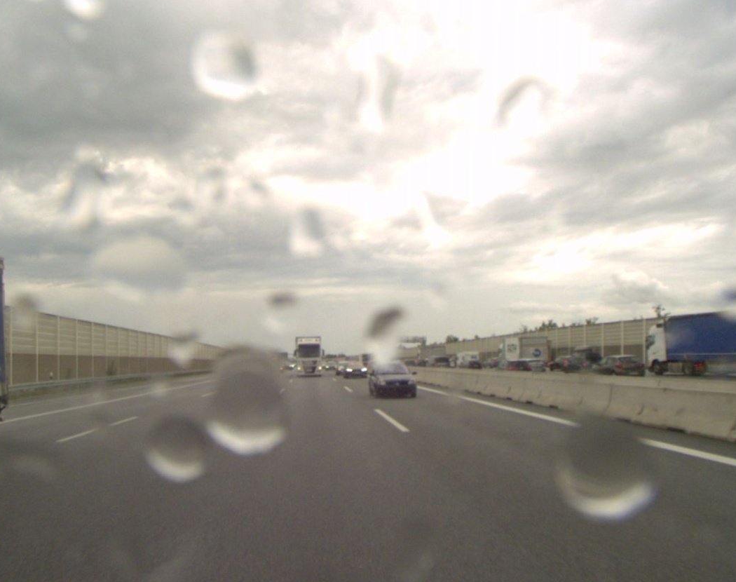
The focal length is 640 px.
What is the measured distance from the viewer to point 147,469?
9529mm

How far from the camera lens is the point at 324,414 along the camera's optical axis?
18.8m

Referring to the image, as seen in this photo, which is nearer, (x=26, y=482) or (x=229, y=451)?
(x=26, y=482)

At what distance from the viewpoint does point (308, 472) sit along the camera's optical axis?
916 cm

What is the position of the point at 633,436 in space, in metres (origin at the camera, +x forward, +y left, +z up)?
(12.56, -5.00, -2.85)

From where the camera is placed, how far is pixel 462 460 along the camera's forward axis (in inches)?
398

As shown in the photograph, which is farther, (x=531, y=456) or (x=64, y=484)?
(x=531, y=456)

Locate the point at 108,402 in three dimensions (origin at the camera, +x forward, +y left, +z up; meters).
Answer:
(26.86, 11.61, -4.96)

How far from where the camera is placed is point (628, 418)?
1412 cm

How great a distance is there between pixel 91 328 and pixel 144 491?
2015 inches

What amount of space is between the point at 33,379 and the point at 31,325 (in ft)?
12.2

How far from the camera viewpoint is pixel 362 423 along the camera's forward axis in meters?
16.2

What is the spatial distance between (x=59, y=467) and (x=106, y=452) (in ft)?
5.77

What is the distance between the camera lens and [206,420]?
701 inches

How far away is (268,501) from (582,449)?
6055 millimetres

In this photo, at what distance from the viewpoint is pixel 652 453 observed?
10.6m

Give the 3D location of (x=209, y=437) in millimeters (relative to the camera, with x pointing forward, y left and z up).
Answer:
(13680, 3621, -3266)

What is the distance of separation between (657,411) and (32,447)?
1273cm

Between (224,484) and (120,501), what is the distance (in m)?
1.42

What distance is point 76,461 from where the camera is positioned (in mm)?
10444

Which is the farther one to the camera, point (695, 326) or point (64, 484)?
point (695, 326)

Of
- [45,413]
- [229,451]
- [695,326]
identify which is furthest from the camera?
[695,326]

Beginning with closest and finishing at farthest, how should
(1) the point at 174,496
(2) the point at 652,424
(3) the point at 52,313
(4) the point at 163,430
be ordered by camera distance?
1. (1) the point at 174,496
2. (2) the point at 652,424
3. (4) the point at 163,430
4. (3) the point at 52,313
